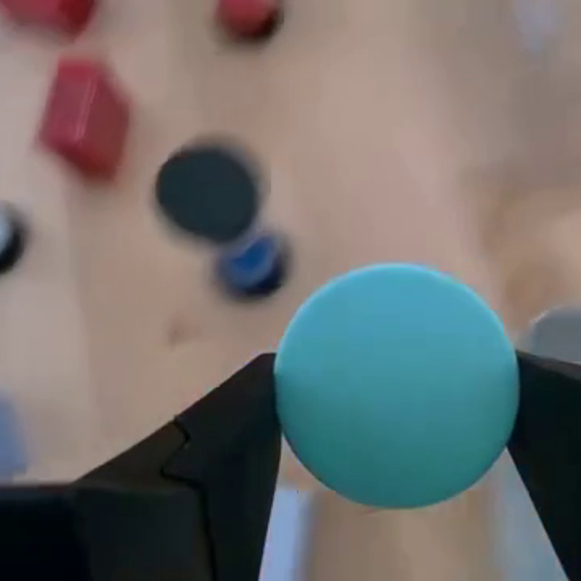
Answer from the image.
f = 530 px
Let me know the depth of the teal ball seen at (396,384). The camera is 8.8 cm from the teal ball seen at (396,384).
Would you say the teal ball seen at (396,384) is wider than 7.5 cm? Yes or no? No.
